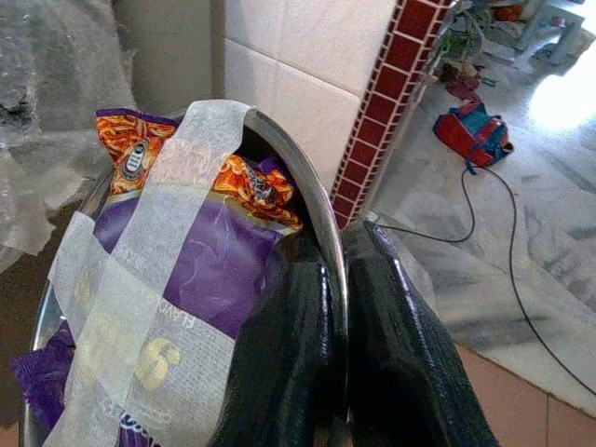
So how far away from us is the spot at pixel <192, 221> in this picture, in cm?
roughly 11.3 centimetres

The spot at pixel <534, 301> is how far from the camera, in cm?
roughly 100.6 centimetres

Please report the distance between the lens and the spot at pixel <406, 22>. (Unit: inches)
roughly 20.8 inches

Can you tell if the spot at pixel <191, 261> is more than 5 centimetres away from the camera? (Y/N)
Y

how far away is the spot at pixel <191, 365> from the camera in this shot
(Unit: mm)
roughly 103 millimetres

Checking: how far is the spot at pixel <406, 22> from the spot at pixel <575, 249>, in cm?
roughly 101.0 centimetres

